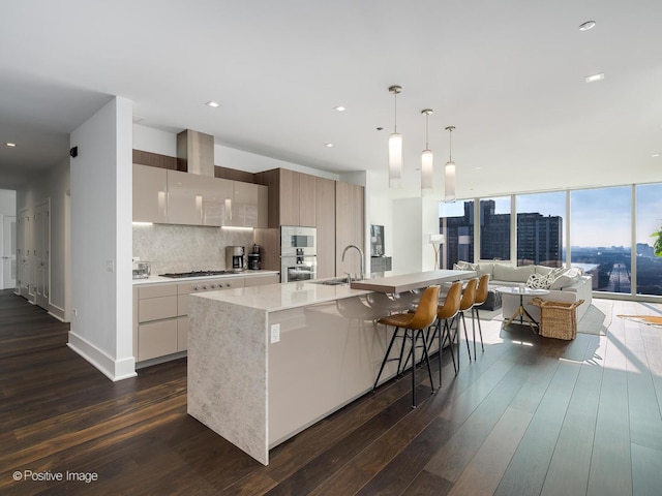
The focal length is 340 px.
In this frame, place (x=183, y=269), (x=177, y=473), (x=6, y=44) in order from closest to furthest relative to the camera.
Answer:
1. (x=177, y=473)
2. (x=6, y=44)
3. (x=183, y=269)

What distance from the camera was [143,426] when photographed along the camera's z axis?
2.44 metres

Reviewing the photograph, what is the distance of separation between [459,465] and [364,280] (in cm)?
148

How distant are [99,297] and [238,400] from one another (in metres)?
2.39

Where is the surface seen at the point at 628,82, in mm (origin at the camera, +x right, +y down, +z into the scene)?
(2610, -1457, 3021)

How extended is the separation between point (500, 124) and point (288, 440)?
4009mm

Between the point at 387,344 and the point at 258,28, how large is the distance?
107 inches

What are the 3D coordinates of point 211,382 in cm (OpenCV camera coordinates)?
(-83, 94, 238)

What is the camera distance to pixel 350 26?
2250 mm

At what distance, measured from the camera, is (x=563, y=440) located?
224cm

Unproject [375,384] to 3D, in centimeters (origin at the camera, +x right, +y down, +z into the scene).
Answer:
(39, 120, 302)

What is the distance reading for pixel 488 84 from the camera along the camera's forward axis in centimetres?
308

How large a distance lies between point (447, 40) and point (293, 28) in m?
1.07

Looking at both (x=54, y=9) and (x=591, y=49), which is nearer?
(x=54, y=9)

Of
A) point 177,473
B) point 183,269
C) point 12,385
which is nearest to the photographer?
point 177,473

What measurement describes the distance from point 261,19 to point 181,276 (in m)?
2.87

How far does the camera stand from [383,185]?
8.28m

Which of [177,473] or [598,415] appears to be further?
[598,415]

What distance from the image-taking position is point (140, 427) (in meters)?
2.43

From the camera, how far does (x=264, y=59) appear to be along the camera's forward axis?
2.67 metres

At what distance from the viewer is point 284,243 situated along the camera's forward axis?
5.07 m

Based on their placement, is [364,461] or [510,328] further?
[510,328]

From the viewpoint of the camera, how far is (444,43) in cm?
245
